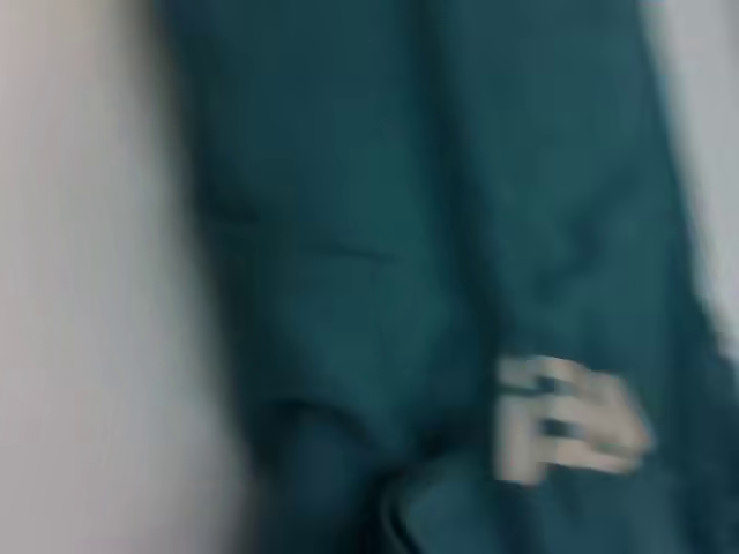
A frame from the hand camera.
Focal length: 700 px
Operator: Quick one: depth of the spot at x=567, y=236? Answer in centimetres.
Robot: Roughly 38.8 centimetres from the viewpoint.
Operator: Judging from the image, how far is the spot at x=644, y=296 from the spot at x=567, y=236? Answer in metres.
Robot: Estimated: 0.109 metres.
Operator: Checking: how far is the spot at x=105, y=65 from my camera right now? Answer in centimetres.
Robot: Approximately 21.1 centimetres.
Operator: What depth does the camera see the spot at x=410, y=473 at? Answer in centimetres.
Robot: It's about 24.0 centimetres away.
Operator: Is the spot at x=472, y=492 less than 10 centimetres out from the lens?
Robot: No.
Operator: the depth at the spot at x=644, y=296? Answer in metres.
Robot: Approximately 0.462 metres.
